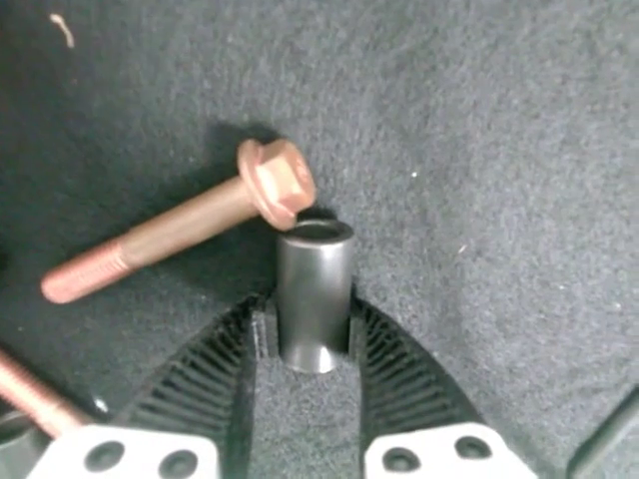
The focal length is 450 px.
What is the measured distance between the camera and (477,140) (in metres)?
0.104

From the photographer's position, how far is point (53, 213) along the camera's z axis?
12.2 cm

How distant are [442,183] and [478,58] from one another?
0.028 metres

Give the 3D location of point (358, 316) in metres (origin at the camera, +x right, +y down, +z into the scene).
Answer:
(0.011, 0.021, 0.115)

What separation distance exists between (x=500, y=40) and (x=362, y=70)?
0.096ft

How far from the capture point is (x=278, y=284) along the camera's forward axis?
0.112 m

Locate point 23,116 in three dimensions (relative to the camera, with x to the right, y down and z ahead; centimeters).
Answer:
(-7.2, -2.9, 11.2)

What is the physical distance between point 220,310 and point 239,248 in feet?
0.067

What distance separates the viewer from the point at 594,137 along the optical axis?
0.331ft

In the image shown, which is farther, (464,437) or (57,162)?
(57,162)

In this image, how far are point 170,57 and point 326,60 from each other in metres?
0.036

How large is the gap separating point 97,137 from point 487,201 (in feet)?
0.316

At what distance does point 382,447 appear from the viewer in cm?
7.5

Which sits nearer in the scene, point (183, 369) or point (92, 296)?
point (183, 369)

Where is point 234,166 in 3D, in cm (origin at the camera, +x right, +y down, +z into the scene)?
(-2.0, -1.7, 11.2)

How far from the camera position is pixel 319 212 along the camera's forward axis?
0.375 ft

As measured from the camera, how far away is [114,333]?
0.135m

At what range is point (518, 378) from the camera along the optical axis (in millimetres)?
124

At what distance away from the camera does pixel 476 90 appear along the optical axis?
10.0 centimetres

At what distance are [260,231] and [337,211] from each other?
2.1 cm

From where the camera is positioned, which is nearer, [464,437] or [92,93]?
[464,437]
